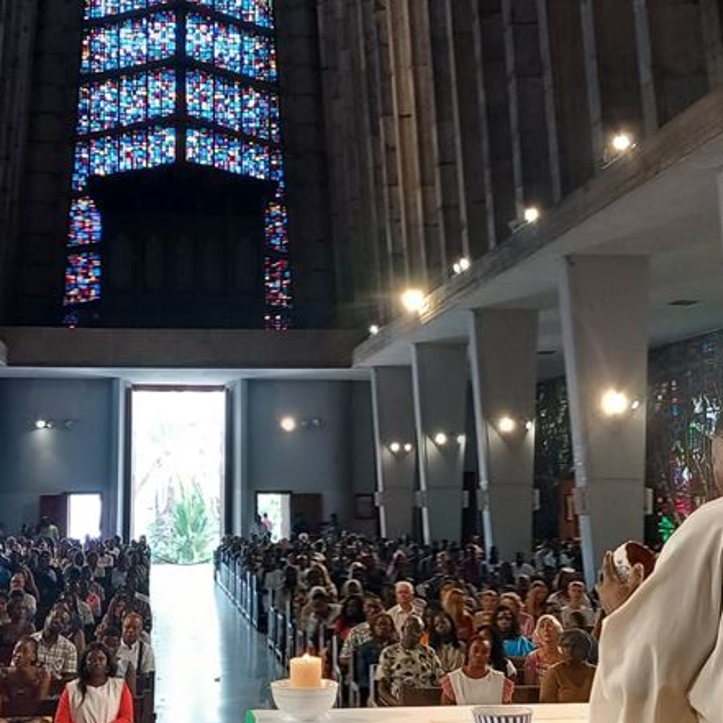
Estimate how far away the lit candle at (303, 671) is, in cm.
265.4
